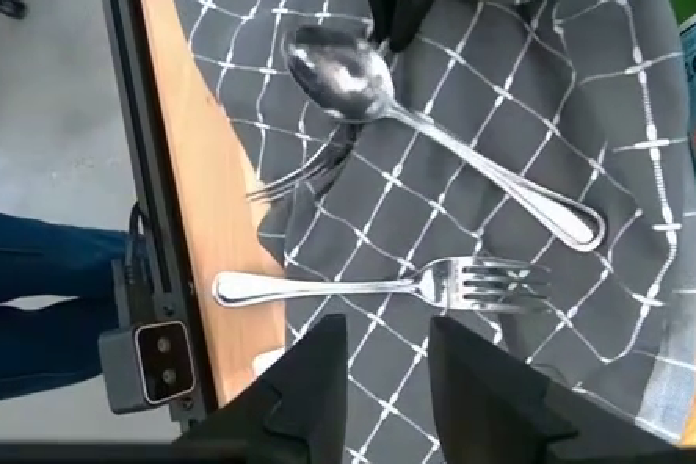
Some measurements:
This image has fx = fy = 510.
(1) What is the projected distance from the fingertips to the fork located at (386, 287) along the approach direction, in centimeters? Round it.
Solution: ~15 cm.
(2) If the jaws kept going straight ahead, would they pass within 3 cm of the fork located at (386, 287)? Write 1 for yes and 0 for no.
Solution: 0
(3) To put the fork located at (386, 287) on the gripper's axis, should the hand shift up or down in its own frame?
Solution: Down.
